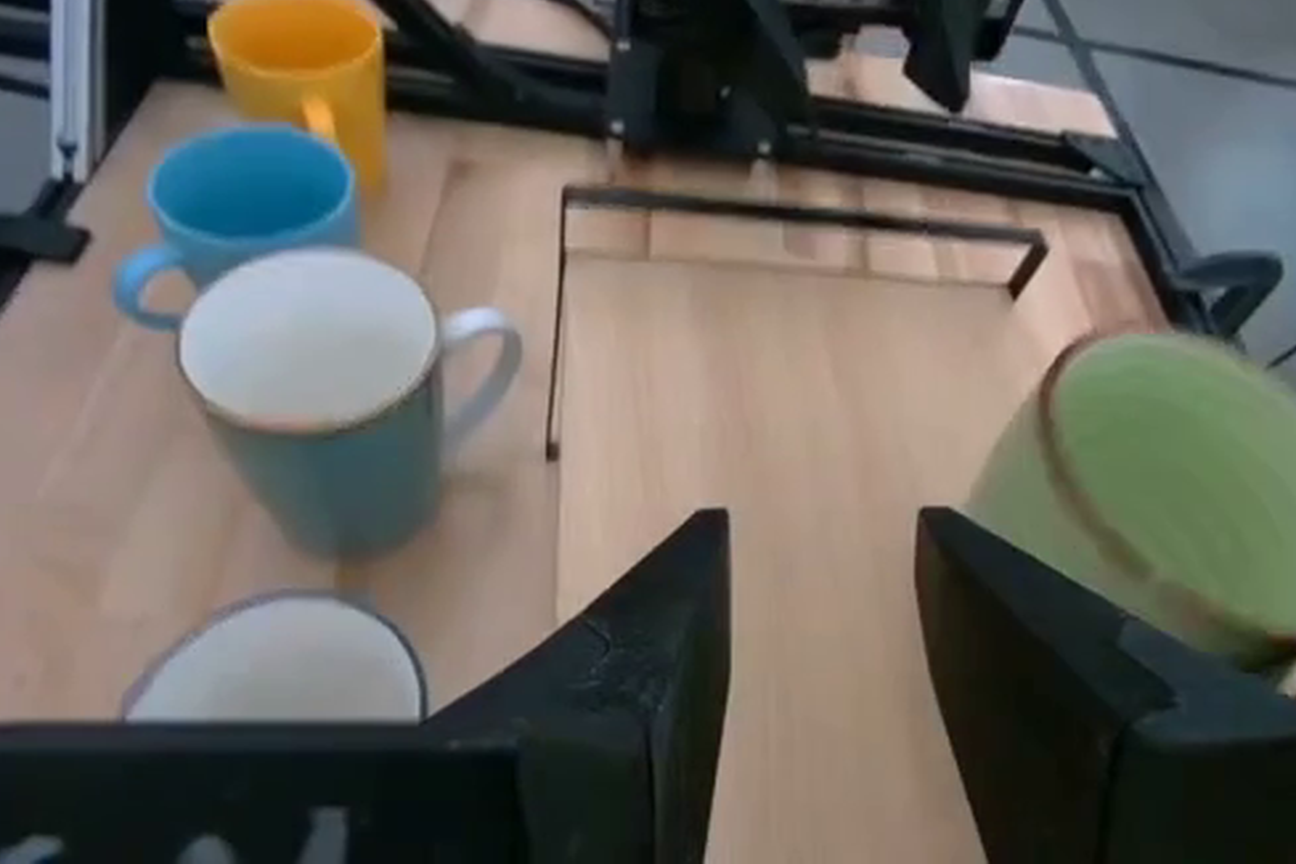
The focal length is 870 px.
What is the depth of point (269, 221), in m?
0.441
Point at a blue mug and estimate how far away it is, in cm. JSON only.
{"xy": [255, 184], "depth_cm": 43.0}
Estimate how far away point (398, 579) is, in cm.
39.9
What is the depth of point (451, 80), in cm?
60.5
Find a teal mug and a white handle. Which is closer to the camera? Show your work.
Teal mug: at (319, 337), depth ≈ 33.4 cm
White handle: at (478, 322), depth ≈ 37.5 cm
Depths: 33.4 < 37.5
Closer: teal mug
